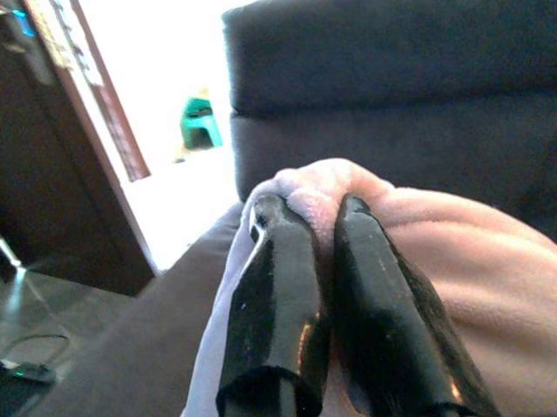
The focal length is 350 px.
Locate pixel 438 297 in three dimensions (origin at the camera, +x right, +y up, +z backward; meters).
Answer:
(0.028, -0.016, -0.061)

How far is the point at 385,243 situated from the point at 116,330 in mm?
483

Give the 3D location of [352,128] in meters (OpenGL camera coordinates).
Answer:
(0.124, 0.131, -0.592)

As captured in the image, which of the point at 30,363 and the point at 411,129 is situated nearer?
the point at 411,129

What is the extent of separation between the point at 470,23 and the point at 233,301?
0.582 metres

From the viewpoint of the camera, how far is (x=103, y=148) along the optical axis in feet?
3.306

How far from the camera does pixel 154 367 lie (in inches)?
15.80

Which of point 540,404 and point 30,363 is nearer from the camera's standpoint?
point 540,404

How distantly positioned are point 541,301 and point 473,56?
0.537m

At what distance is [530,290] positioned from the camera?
80 mm

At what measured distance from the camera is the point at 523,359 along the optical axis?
0.240 feet

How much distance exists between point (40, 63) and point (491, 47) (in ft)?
3.379

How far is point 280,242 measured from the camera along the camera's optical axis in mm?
65

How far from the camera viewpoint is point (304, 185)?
89 millimetres

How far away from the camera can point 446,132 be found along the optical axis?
543 mm

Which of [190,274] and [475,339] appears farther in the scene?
[190,274]

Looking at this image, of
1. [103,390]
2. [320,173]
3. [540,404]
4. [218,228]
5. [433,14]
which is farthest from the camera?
[218,228]

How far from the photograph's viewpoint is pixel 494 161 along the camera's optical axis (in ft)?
1.723

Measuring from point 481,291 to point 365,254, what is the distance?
0.039 meters

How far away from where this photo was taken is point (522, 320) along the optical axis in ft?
0.249

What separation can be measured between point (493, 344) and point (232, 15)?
2.202 feet

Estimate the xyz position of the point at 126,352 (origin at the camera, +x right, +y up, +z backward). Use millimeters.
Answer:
(-186, -180, -418)

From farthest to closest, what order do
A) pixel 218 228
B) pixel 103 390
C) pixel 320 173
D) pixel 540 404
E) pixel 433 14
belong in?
pixel 218 228, pixel 433 14, pixel 103 390, pixel 320 173, pixel 540 404
